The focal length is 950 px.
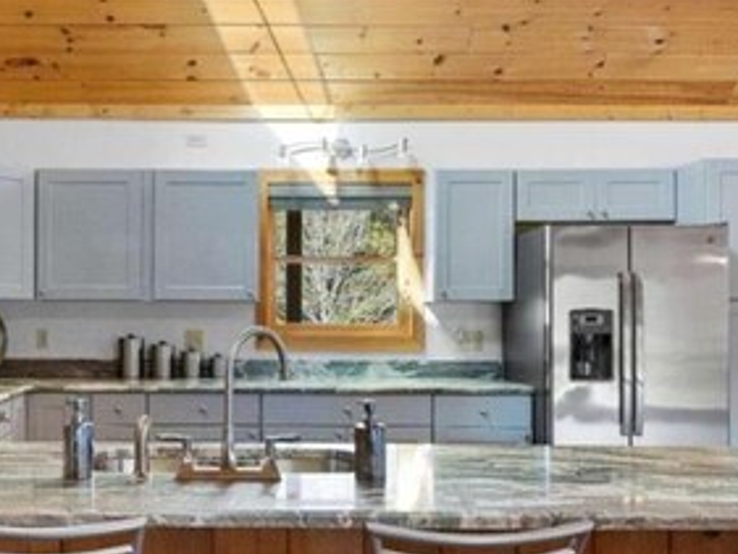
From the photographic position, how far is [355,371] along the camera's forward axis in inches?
218

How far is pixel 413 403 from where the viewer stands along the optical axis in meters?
4.89

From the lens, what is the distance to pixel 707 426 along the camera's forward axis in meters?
4.92

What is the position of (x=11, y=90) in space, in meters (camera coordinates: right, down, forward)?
(-2.05, -1.07, 5.24)

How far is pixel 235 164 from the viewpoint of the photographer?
5.47 metres

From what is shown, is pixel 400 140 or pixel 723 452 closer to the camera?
pixel 723 452

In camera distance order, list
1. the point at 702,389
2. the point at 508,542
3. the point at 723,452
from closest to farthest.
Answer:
the point at 508,542, the point at 723,452, the point at 702,389

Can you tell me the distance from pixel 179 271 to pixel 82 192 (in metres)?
0.69

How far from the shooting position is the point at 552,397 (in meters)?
4.84

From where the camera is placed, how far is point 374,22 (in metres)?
5.14

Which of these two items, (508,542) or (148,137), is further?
(148,137)

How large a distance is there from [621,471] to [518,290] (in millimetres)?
2851

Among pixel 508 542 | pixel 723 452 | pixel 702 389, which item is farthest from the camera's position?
pixel 702 389

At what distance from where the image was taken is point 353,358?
18.2ft

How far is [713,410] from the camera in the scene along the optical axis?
4.92 metres

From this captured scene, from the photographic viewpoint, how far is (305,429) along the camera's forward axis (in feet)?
15.9

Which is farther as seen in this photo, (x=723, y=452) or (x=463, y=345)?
(x=463, y=345)

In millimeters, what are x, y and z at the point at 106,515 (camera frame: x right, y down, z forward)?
(-523, 477, 1827)

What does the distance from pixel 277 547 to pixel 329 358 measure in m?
3.36

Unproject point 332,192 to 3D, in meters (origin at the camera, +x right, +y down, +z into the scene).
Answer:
(-0.23, -0.48, 5.52)

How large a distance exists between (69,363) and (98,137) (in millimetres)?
1330

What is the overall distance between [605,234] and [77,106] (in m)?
2.97

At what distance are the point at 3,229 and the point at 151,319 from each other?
3.35 feet
